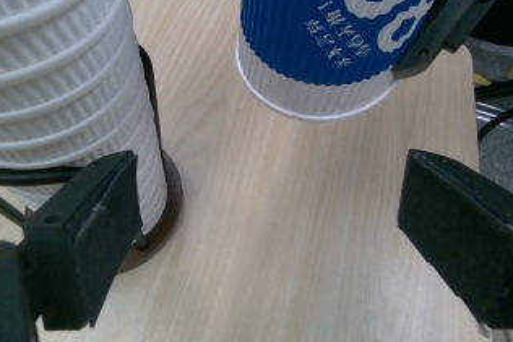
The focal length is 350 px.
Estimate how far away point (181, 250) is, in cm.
24.8
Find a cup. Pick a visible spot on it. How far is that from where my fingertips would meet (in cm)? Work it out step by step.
Where the fingertips would meet: at (266, 171), depth: about 11.4 cm
Cup: at (336, 5), depth: about 10.1 cm
Forward = object depth - fingertip depth = 10.1 - 11.4 = -1.3 cm
Right of the fingertips: about 1.9 cm
Down from the fingertips: about -4.8 cm
Total distance = sqrt(forward^2 + right^2 + down^2) = sqrt((-1.3)^2 + 1.9^2 + (-4.8)^2) = 5.3 cm
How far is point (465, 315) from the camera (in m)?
0.25
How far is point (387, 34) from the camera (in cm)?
11.1
